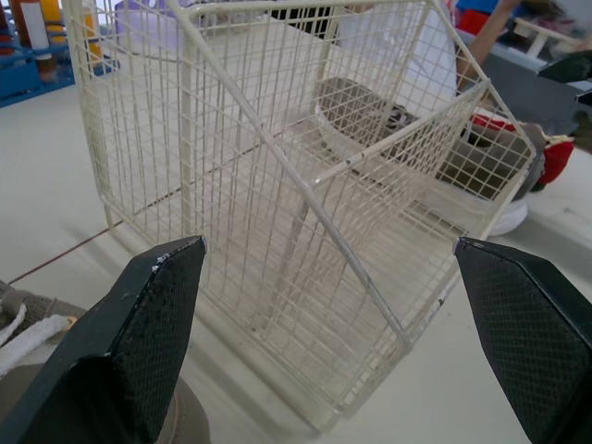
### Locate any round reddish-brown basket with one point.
No round reddish-brown basket in view, so I can't say.

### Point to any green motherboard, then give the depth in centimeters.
I don't see the green motherboard anywhere in the frame.

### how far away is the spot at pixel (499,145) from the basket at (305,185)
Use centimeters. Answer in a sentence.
It comes to 26.4 cm.

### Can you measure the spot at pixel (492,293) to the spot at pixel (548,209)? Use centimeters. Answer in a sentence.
I'd say 46.7 cm.

